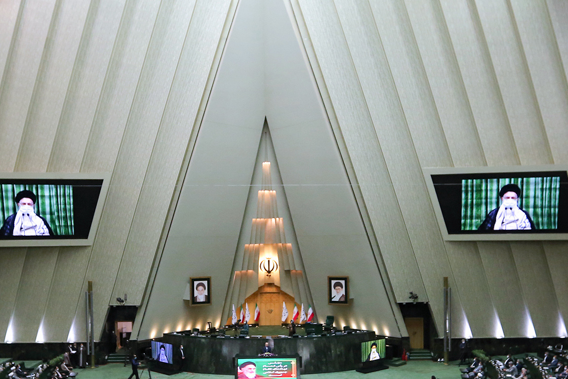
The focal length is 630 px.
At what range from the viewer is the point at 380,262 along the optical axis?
26.0 meters

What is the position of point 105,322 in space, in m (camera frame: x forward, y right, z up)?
(26.08, -7.58, -5.66)

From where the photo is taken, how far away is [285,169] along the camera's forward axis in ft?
92.7

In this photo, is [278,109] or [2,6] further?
[278,109]

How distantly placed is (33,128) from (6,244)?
4467 mm

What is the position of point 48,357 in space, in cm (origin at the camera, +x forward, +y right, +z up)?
(2539, -981, -698)

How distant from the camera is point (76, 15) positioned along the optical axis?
2193 centimetres

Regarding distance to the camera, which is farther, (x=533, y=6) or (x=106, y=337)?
(x=106, y=337)

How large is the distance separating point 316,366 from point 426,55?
12326 mm

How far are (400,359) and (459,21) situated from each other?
13.4m

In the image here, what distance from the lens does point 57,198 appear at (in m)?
23.8

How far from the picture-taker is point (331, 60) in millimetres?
24543

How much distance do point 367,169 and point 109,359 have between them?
13.4 m

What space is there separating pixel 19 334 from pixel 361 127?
16.3 meters

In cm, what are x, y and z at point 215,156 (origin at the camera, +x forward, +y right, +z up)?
(2606, -287, 131)

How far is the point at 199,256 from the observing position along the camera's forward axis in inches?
1088

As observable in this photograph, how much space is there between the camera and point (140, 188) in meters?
24.8

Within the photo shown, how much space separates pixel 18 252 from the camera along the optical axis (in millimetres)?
24643

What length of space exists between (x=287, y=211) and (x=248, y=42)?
825 centimetres

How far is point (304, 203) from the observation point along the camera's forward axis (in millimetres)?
27686
